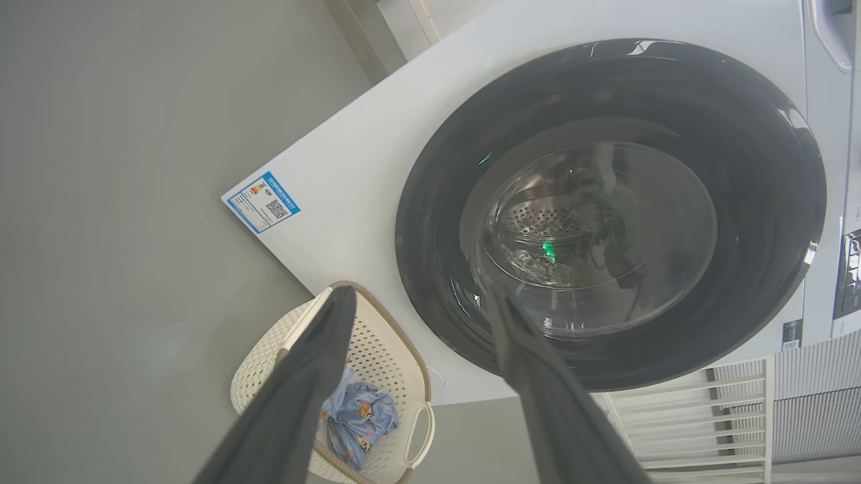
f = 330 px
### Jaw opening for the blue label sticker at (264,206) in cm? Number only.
6.4

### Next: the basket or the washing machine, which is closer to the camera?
washing machine

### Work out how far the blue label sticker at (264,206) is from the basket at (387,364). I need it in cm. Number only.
33.6

